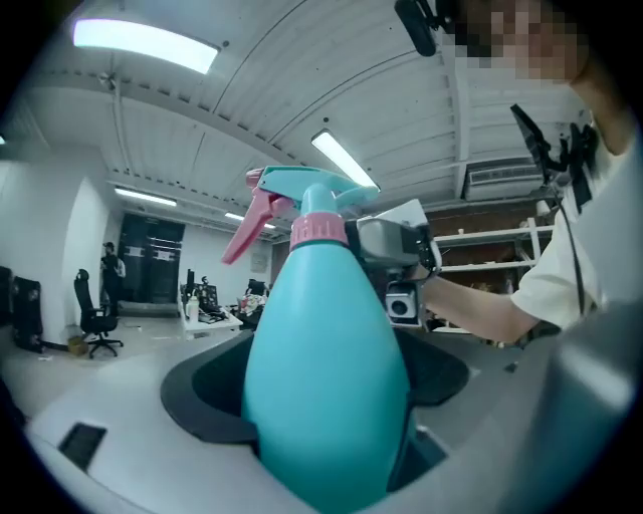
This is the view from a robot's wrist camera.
camera-to-surface at (455, 273) distance	2.16 m
estimated 3D distance, the surface at (455, 273) to the surface at (197, 185)	5.21 m
which nearer the surface at (382, 197) vs the surface at (327, 163)	the surface at (327, 163)
larger camera distance the surface at (202, 140) or the surface at (197, 185)	the surface at (197, 185)
camera-to-surface at (421, 131) distance	1.31 m
the surface at (434, 186) depth estimate	2.34 m
